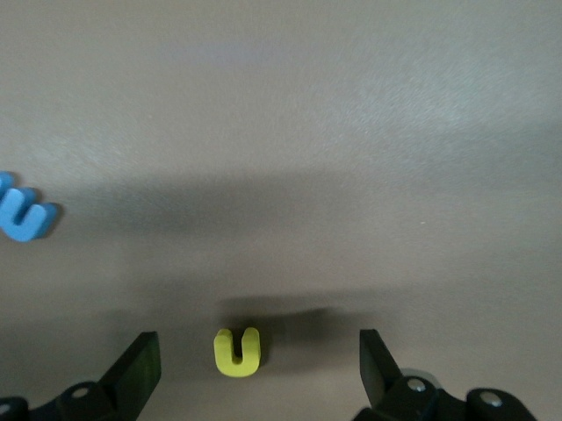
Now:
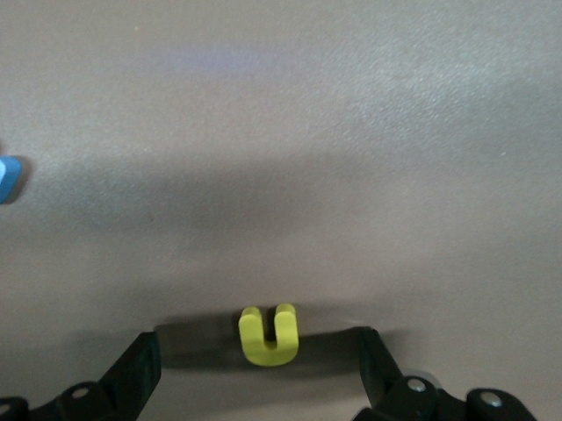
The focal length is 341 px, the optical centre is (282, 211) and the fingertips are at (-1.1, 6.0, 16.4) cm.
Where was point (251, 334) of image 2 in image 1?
[222, 351]
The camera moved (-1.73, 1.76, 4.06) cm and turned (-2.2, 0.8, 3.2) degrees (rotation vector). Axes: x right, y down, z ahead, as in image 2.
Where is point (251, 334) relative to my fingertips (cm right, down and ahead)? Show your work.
Same point in image 1: (222, 351)
Lens distortion: small
Without the rotation = (222, 351) rotated by (2.2, -0.8, -3.2) degrees = (225, 339)
Parallax in x = 225 - 251 = -26 px
Pixels from centre = 225 - 282 = -57 px
Depth = (focal length * move right - pixels from centre * move ahead) / parallax = (341 * (-1.73) - (-57) * 4.06) / (-26) = (-589.93 - (-231.42)) / (-26) = -358.51 / (-26) = 13.8 cm
Right of the camera = (x - centre x) * depth / focal length = (251 - 282) * 13.8 / 341 = -1.3 cm
Down from the camera = (y - centre y) * depth / focal length = (334 - 211) * 13.8 / 341 = 5.0 cm
From the fingertips = (right, down, depth) - fingertips = (-1.3, 5.0, 13.8) - (-1.1, 6.0, 16.4) = (-0.2, -1.0, -2.6) cm
Would closing now pinch that exact spot? maybe
